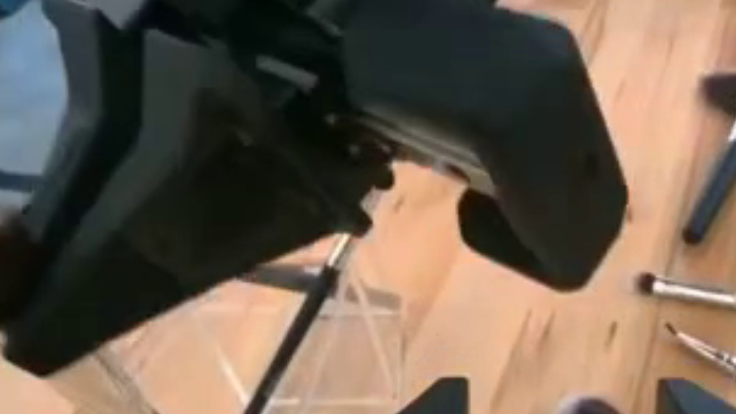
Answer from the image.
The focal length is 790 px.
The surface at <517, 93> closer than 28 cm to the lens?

yes

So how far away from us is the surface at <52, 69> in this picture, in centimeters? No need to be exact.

289 cm

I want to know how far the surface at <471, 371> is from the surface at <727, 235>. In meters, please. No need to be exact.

0.14 m

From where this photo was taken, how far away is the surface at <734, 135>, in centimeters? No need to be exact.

39 cm

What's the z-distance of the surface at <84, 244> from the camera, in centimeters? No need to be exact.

17 cm

